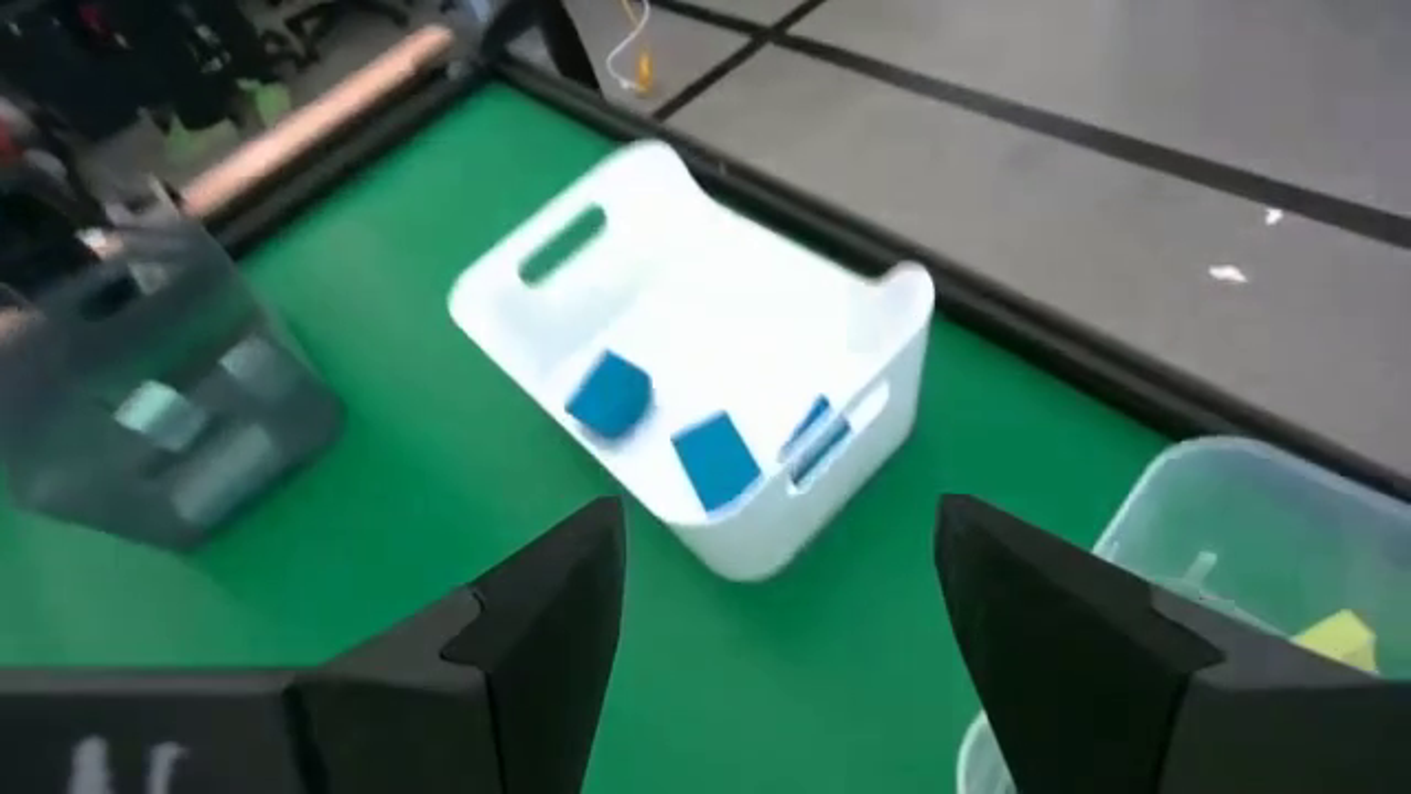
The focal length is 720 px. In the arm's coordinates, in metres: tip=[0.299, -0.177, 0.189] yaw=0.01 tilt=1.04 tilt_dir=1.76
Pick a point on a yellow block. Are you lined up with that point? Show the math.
Yellow block: at (1339, 638)
Spot straight below the gripper: (886, 761)
Gap right in the image ≈ 0.143 m
Gap up in the image ≈ 0.025 m
Image right, in the arm's axes = (cos(yaw), sin(yaw)) = (cos(0.01), sin(0.01)) = (1.000, 0.010)
Image up, in the arm's axes = (-sin(yaw), cos(yaw)) = (-0.010, 1.000)
Move = gap right × image right + gap up × image up = 0.143 × (1.000, 0.010) + 0.025 × (-0.010, 1.000) = (0.143, 0.026) m
Target = tip + move = (0.299, -0.177) + (0.143, 0.026) = (0.442, -0.151) m
Length of the move = √(0.143² + 0.026²) = 0.145 m
Lined up (within 0.02 m)? 0.145 ≥ 0.02, so no
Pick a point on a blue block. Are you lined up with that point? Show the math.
Blue block: at (717, 462)
Spot straight below the gripper: (886, 761)
Gap right in the image ≈ -0.057 m
Gap up in the image ≈ 0.125 m
Image right, in the arm's axes = (cos(yaw), sin(yaw)) = (cos(0.01), sin(0.01)) = (1.000, 0.010)
Image up, in the arm's axes = (-sin(yaw), cos(yaw)) = (-0.010, 1.000)
Move = gap right × image right + gap up × image up = -0.057 × (1.000, 0.010) + 0.125 × (-0.010, 1.000) = (-0.058, 0.124) m
Target = tip + move = (0.299, -0.177) + (-0.058, 0.124) = (0.241, -0.053) m
Length of the move = √((-0.058)² + 0.124²) = 0.137 m
Lined up (within 0.02 m)? 0.137 ≥ 0.02, so no
